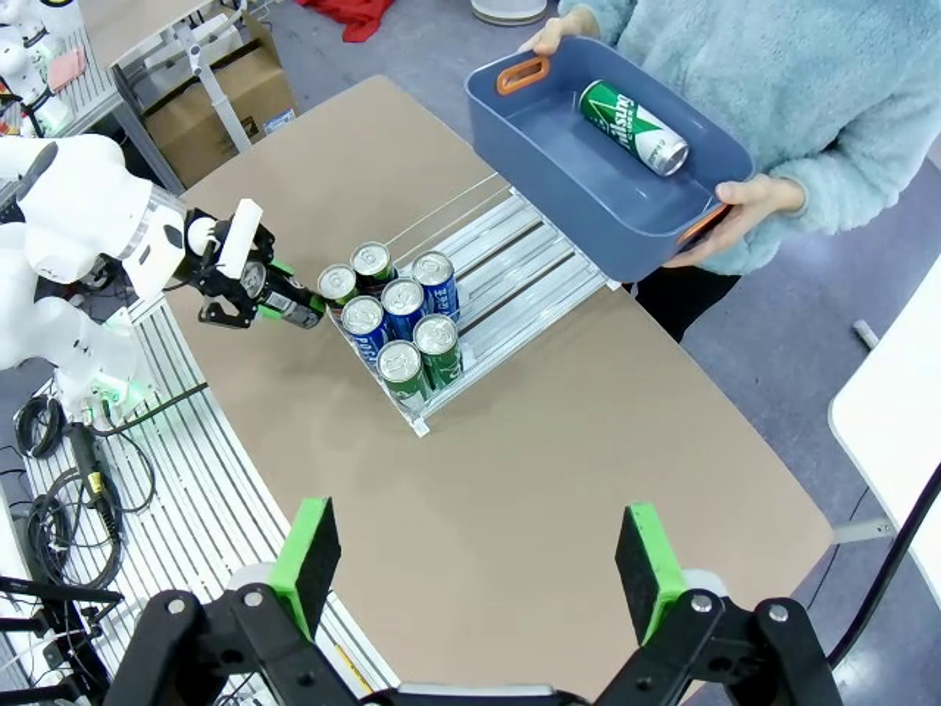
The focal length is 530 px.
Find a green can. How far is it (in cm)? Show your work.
Location: (435, 331)
Endpoints: (423, 356), (458, 342)
Size in pixels = √((458 − 423)² + (356 − 342)²) = 38 px
Real size ≈ 4.4 cm
Depth = focal length × real size ÷ size in pixels = 530 × 4.4 ÷ 38 = 61.4 cm
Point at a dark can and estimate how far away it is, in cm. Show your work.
Location: (403, 294)
Endpoints: (396, 280), (414, 326)
Size in pixels = √((414 − 396)² + (326 − 280)²) = 49 px
Real size ≈ 6.2 cm
Depth = focal length × real size ÷ size in pixels = 530 × 6.2 ÷ 49 = 67.1 cm
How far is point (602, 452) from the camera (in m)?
0.69
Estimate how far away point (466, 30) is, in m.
2.29
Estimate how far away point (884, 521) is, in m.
0.77
